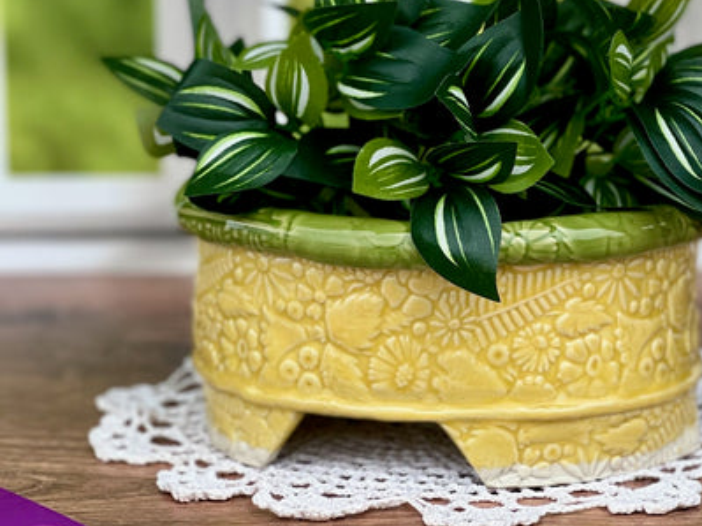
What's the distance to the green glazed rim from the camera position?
About 938 mm.
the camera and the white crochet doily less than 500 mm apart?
No.
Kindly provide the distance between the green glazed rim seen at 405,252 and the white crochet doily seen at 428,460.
About 107 mm.
